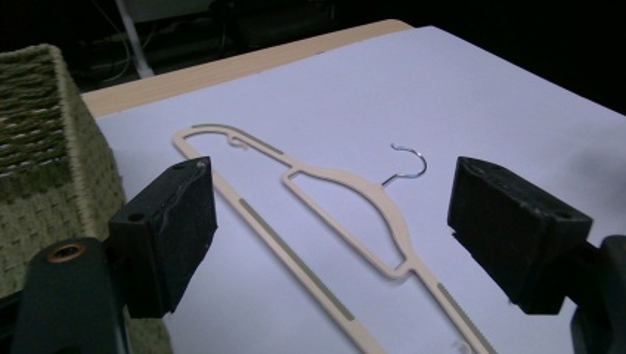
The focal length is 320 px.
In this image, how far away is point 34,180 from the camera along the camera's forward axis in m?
0.314

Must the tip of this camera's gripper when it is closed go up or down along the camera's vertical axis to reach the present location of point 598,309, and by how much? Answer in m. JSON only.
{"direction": "down", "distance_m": 0.024}

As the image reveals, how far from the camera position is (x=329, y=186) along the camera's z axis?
0.337 metres

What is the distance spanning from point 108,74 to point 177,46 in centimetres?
40.8

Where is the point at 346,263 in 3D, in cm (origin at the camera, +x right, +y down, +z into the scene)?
(2.9, 7.5, 27.9)

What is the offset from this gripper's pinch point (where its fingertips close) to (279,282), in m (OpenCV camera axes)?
(-0.037, 0.085, 0.151)

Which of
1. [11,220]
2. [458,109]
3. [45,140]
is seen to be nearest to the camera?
[11,220]

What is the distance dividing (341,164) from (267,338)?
19.5 cm

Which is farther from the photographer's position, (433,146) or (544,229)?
(433,146)

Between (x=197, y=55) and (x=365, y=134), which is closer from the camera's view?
(x=365, y=134)

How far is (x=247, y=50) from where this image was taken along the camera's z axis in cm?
105.9

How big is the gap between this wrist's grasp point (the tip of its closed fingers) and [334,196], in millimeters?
218

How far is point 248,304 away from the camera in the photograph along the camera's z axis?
9.80 inches

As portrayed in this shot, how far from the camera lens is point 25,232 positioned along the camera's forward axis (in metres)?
0.276

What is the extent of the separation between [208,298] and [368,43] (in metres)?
0.497

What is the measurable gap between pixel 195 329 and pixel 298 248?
0.102m

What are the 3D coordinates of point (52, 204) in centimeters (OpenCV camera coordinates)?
(-24.4, 2.5, 29.7)

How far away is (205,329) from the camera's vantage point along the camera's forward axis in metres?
0.234

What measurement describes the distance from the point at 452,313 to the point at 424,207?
0.356ft

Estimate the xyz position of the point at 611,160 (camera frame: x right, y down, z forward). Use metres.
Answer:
(0.371, -0.021, 0.395)

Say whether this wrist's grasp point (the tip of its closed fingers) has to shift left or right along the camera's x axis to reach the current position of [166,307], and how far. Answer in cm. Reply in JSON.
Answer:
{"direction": "left", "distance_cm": 4.4}

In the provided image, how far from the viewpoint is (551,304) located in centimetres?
7.5

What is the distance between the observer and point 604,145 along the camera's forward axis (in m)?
0.414

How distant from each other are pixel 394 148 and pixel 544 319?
21.6 cm

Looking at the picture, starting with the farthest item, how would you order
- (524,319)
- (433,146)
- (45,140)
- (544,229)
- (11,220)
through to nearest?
(433,146) > (45,140) > (11,220) > (524,319) > (544,229)

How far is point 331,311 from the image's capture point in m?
0.249

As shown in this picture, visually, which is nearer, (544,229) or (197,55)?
(544,229)
